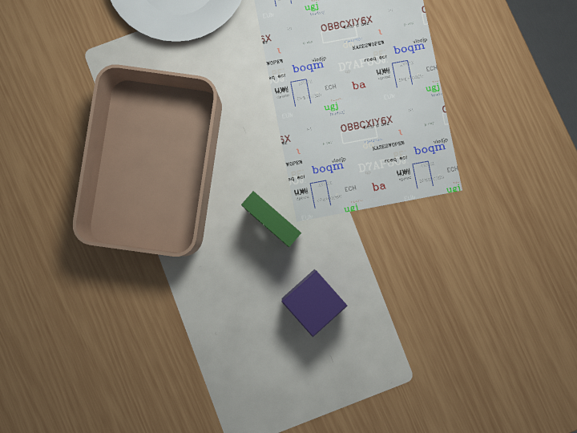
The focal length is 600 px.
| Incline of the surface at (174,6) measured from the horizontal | 0 deg |
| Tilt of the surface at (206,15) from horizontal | 21 deg |
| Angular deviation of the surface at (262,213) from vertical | 90 deg |
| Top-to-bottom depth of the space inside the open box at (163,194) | 5.3cm |
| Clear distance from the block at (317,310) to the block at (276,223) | 4.1cm |
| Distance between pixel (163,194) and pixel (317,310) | 23.8cm |
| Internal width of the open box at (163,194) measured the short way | 13.5cm |
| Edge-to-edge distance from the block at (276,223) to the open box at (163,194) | 4.6cm |
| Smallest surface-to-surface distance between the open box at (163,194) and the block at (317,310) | 11.8cm |
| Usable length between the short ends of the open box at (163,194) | 20.3cm |
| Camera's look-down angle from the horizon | 87 deg |
